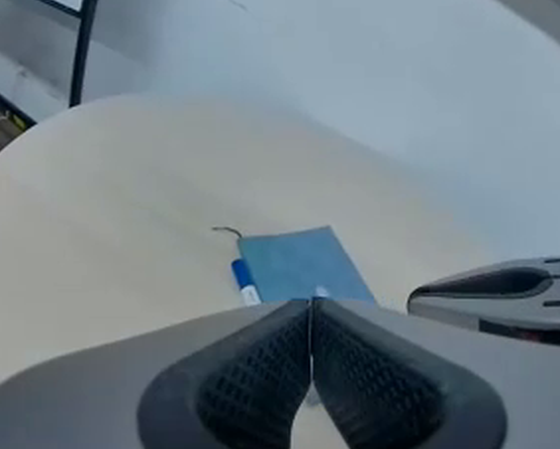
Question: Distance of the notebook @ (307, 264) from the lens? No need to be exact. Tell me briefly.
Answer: 418 mm, roughly.

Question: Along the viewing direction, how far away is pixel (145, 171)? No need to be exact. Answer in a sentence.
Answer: I'd estimate 454 mm.

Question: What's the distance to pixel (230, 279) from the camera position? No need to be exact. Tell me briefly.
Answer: About 368 mm.

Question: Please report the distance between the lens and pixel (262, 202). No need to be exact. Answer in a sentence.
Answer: The camera is 503 mm from pixel (262, 202).

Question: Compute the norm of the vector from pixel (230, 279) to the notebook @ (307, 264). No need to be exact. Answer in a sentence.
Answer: They're about 110 mm apart.

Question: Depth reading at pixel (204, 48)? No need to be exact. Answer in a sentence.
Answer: I'd estimate 932 mm.

